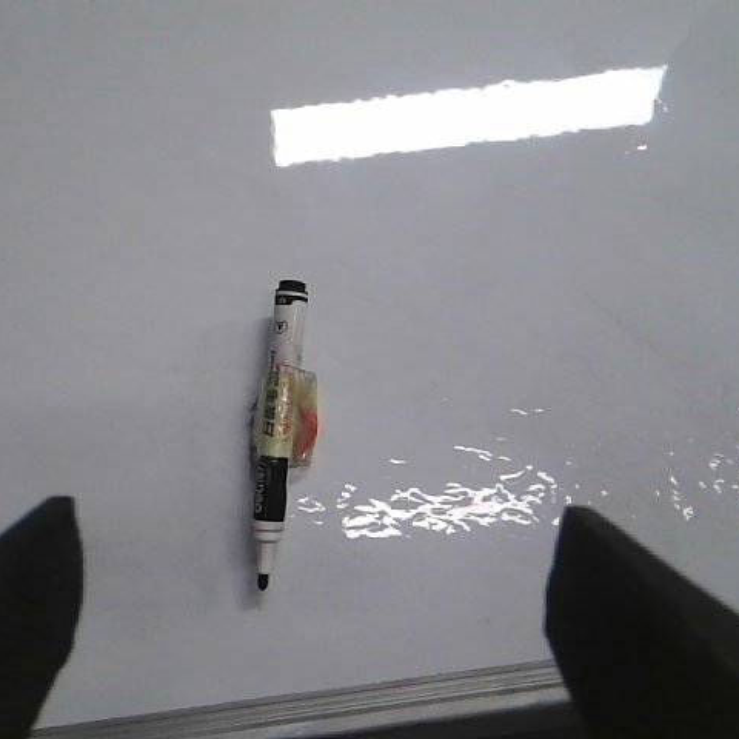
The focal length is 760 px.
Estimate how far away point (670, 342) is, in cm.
38.3
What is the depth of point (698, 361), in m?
0.382
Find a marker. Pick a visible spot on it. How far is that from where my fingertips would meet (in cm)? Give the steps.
Where the fingertips would meet: at (315, 554), depth ≈ 11.6 cm
Marker: at (274, 411), depth ≈ 33.6 cm
Forward = object depth − fingertip depth = 33.6 − 11.6 = 22.0 cm
Right of the fingertips ≈ -1.9 cm
Down from the fingertips ≈ -0.1 cm
Straight-line distance = √(forward² + right² + down²) = √(22.0² + (-1.9)² + (-0.1)²) = 22.1 cm
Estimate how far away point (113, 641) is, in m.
0.337
